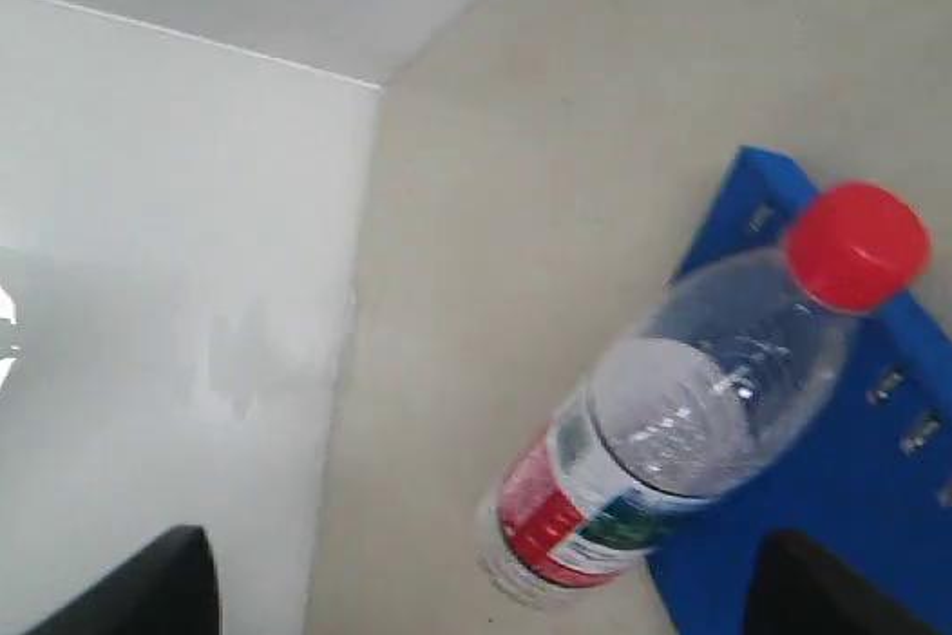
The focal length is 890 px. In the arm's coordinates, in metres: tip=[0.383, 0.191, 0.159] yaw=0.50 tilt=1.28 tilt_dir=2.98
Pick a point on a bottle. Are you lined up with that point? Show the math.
Bottle: pixel (677, 427)
Where the gripper would land if lowered vertically: right of the picture
Error right in the picture ≈ -0.115 m
Error up in the picture ≈ 0.052 m
Picture right, in the arm's axes = (cos(yaw), sin(yaw)) = (cos(0.50), sin(0.50)) = (0.878, 0.479)
Picture up, in the arm's axes = (-sin(yaw), cos(yaw)) = (-0.479, 0.878)
Move = error right × picture right + error up × picture up = -0.115 × (0.878, 0.479) + 0.052 × (-0.479, 0.878) = (-0.126, -0.009) m
Goal = tip + move = (0.383, 0.191) + (-0.126, -0.009) = (0.257, 0.182) m
Length of the move = √((-0.126)² + (-0.009)²) = 0.126 m
Lined up (within 0.02 m)? 0.126 ≥ 0.02, so no
